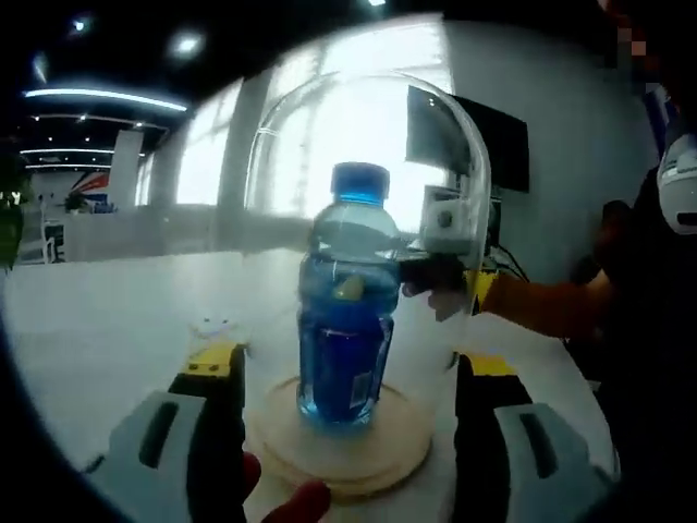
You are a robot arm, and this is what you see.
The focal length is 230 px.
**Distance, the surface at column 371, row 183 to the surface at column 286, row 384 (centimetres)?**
21.6

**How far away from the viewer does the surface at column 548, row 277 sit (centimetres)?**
88.0

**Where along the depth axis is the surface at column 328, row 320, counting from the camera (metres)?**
0.133

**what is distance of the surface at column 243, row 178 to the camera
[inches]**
83.6

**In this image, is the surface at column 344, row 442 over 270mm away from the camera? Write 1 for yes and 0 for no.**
0

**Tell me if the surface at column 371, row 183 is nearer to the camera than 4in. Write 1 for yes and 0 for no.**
0

